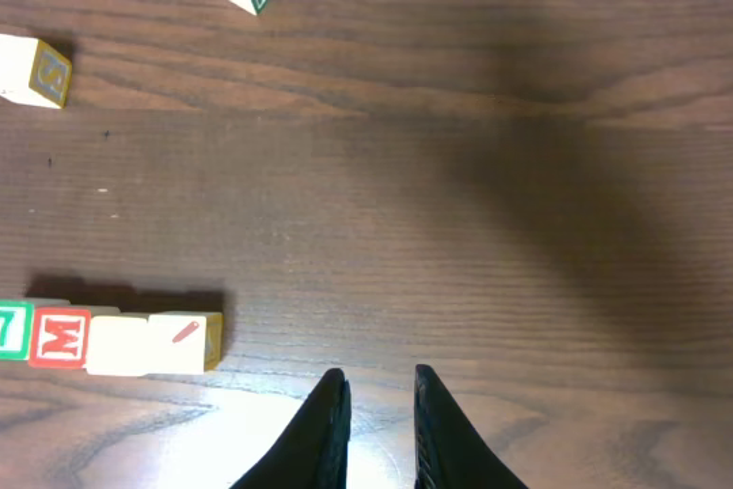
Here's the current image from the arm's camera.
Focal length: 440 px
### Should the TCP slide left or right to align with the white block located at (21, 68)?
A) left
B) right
A)

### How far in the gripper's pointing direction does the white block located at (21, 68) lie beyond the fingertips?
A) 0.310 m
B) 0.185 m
B)

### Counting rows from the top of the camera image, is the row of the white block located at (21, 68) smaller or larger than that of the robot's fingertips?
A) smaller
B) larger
A)

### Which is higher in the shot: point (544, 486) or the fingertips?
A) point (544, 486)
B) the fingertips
B)

